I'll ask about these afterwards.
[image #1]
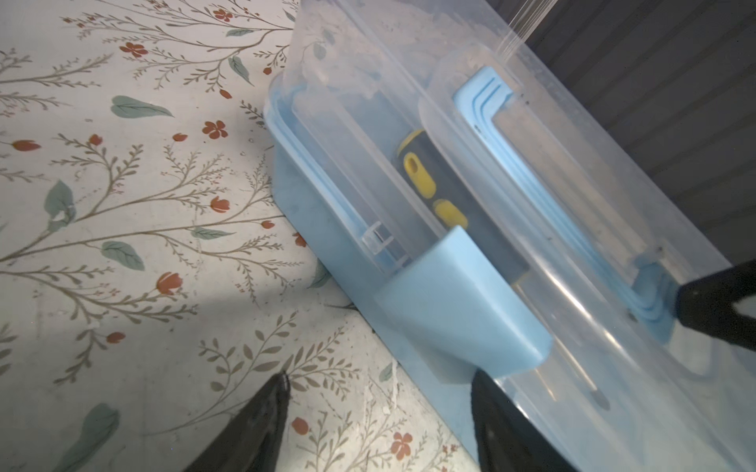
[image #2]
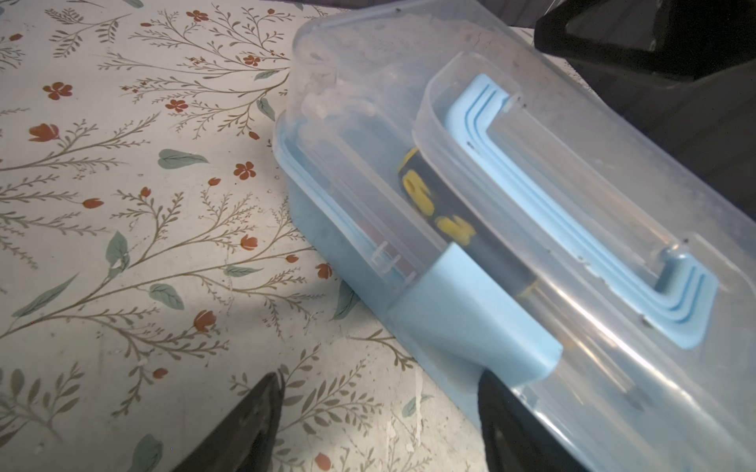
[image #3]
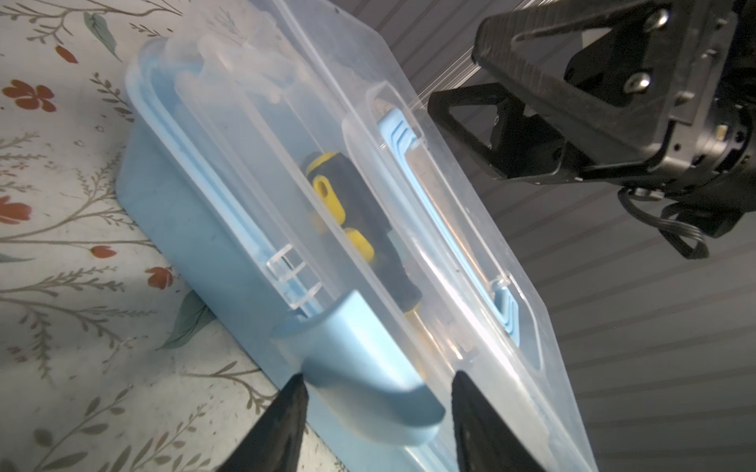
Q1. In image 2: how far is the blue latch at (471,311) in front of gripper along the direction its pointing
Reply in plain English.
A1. The approach-axis offset between the TCP and the blue latch at (471,311) is 0.006m.

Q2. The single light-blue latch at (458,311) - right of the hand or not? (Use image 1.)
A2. yep

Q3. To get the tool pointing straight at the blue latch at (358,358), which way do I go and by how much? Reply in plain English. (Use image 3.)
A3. Lining the jaws up with the blue latch at (358,358) requires a translation of 0.005m left and 0.022m up.

